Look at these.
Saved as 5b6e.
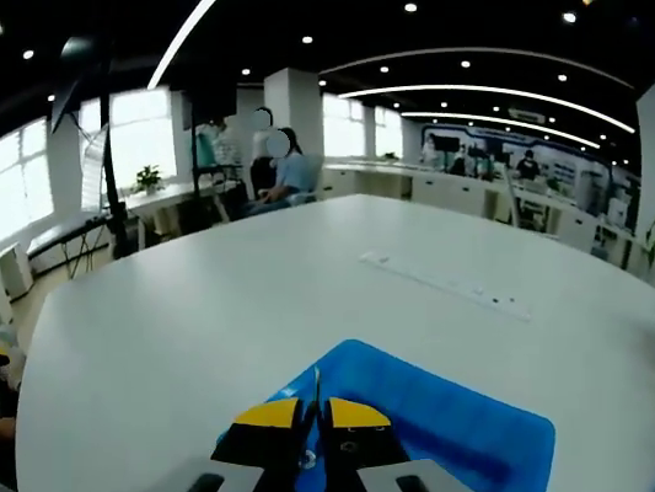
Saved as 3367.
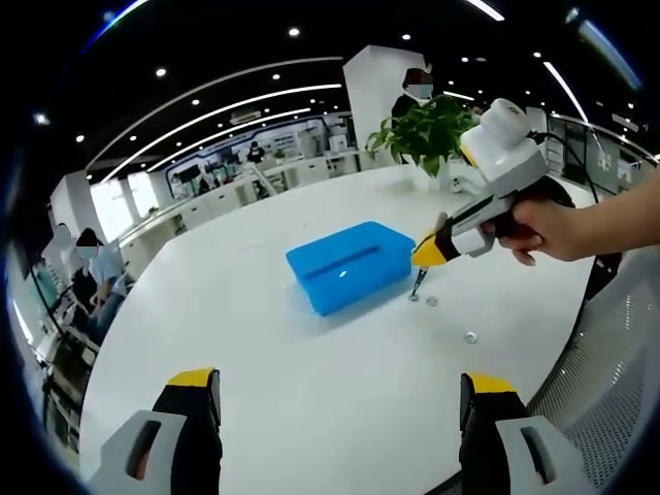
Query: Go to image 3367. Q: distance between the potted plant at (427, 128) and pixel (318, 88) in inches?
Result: 191.0 in
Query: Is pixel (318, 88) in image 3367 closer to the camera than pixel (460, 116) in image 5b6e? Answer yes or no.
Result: yes
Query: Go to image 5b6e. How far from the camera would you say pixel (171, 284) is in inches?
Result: 14.6 in
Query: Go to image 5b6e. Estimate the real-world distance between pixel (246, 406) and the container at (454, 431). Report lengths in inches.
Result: 6.3 in
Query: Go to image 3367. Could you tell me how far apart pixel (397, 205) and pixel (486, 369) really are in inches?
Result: 19.8 in
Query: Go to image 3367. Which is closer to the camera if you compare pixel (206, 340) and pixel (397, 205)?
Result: pixel (206, 340)
